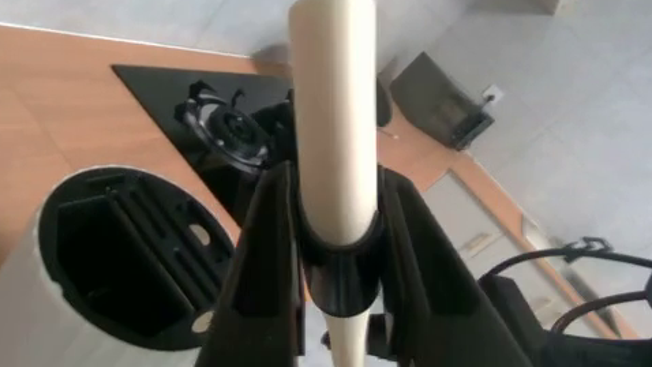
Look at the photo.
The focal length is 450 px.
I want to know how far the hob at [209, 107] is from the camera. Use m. 0.729 metres
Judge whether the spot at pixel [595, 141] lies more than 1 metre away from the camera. yes
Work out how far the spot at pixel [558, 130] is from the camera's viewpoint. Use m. 1.821 metres
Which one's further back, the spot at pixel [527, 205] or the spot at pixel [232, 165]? the spot at pixel [527, 205]
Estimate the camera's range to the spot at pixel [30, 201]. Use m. 0.470 metres
